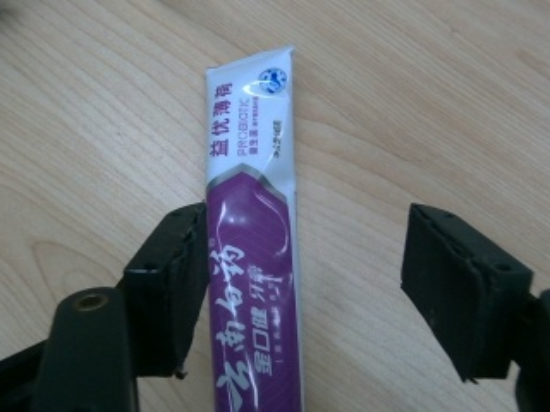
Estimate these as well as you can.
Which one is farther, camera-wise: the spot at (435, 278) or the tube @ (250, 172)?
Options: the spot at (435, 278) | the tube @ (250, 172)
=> the tube @ (250, 172)
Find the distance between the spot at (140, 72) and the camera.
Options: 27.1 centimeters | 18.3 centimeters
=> 18.3 centimeters
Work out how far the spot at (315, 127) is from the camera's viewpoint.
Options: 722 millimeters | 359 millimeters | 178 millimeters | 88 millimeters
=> 178 millimeters
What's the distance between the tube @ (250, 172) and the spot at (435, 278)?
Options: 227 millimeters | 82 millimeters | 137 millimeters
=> 82 millimeters
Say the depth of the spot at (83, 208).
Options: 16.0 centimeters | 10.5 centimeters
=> 16.0 centimeters
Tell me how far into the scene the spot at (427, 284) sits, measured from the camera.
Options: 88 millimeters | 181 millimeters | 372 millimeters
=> 88 millimeters
